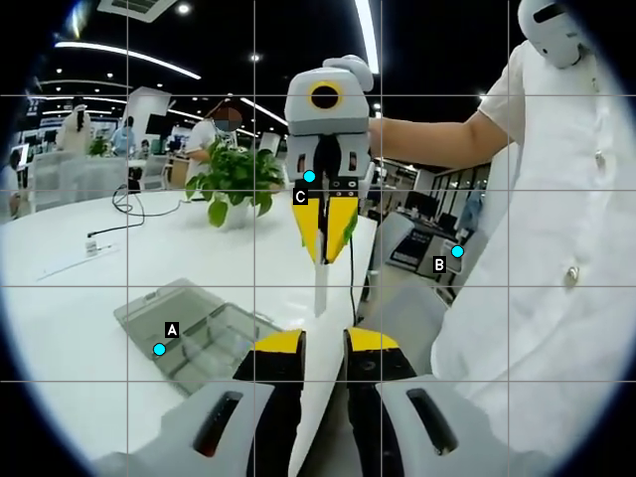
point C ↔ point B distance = 2.475 m
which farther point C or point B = Point B
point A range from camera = 0.162 m
